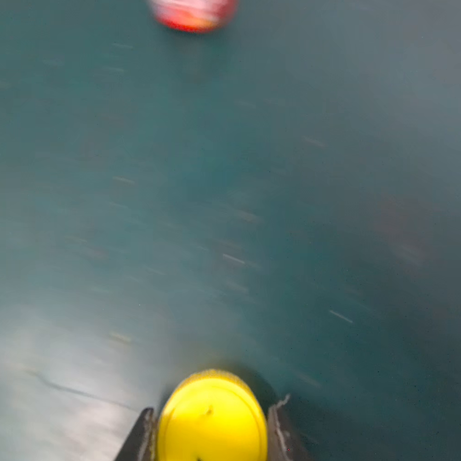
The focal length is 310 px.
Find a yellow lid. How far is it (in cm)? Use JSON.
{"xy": [211, 429], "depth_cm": 8.4}
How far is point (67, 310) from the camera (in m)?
0.112
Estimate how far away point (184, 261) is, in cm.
11.5
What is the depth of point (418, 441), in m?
0.098
